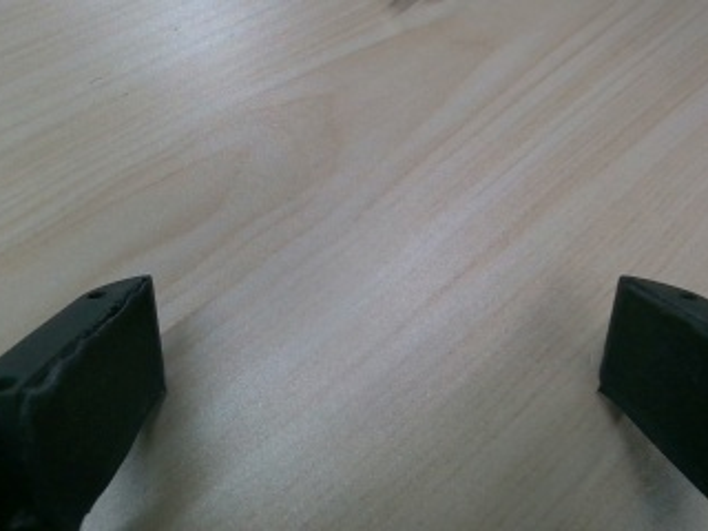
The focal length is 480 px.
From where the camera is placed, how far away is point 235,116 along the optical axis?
0.426 ft

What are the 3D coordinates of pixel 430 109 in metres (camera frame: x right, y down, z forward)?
(0.021, -0.043, 0.134)

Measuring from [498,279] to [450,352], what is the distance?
0.021m

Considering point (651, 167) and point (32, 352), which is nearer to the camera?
point (32, 352)

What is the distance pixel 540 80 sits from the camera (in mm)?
141

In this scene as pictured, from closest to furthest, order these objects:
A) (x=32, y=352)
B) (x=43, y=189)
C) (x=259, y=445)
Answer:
(x=32, y=352)
(x=259, y=445)
(x=43, y=189)

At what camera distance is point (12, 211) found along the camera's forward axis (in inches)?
4.45

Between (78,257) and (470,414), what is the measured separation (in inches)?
3.69

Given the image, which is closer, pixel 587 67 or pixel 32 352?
pixel 32 352

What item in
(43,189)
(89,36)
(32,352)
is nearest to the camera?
(32,352)

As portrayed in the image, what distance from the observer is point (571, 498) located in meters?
0.091

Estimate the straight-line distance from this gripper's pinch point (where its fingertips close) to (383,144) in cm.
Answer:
4.1

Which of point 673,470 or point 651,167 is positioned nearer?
point 673,470

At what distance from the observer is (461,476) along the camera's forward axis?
0.091 meters

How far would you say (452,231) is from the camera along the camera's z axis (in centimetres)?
11.6

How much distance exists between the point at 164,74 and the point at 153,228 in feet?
0.175

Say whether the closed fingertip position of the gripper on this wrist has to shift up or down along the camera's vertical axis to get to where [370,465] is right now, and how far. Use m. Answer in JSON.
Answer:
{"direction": "down", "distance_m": 0.032}

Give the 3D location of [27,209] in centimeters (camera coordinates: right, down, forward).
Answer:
(-8.1, -1.4, 11.4)

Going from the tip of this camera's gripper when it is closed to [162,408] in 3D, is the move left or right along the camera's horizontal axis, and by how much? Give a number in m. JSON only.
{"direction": "left", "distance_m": 0.043}

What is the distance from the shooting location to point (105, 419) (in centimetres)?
6.6

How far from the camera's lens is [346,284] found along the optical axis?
0.109 meters

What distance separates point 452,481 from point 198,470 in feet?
0.158

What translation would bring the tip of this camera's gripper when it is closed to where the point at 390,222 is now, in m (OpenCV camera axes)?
(0.004, -0.017, 0.004)

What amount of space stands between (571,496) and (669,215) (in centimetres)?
7.3

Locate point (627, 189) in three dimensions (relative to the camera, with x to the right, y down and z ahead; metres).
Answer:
(0.069, -0.019, 0.124)

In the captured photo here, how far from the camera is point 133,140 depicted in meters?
0.125

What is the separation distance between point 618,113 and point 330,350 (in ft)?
0.344
